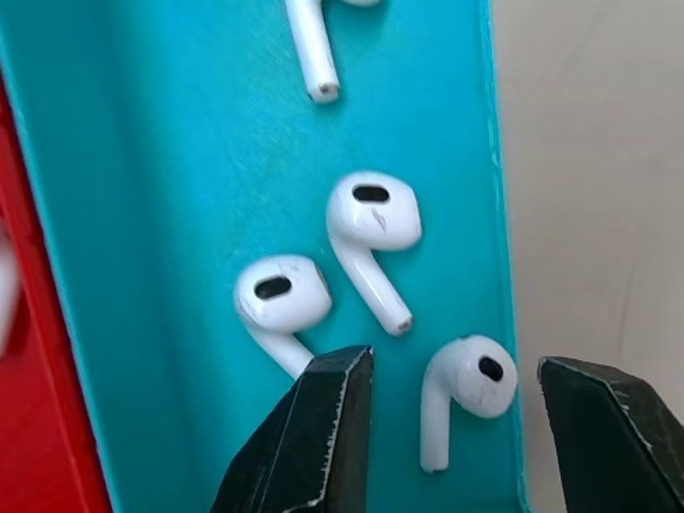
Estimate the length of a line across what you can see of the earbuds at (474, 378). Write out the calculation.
Physical span ≈ 2.6 cm
Edges: (420, 430), (505, 350)
Span in the image = √((505 − 420)² + (430 − 350)²) = 117 px
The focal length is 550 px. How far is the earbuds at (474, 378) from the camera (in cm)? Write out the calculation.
Distance = focal length × physical span / span in the image = 550 × 2.6 / 117 = 12.2 cm
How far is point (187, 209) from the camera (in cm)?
11.4
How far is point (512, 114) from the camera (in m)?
0.105
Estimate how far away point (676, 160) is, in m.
0.111
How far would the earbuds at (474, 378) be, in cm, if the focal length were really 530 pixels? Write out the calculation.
Distance = focal length × physical span / span in the image = 530 × 2.6 / 117 = 11.8 cm
